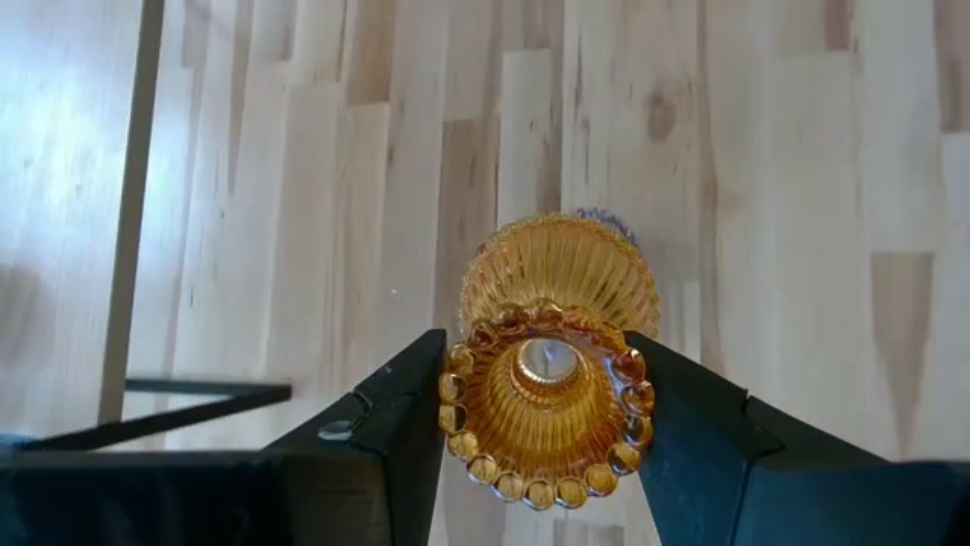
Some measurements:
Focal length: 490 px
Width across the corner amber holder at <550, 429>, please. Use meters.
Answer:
Just about 0.036 m.
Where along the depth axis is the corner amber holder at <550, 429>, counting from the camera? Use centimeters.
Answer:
9.1 cm from the camera.
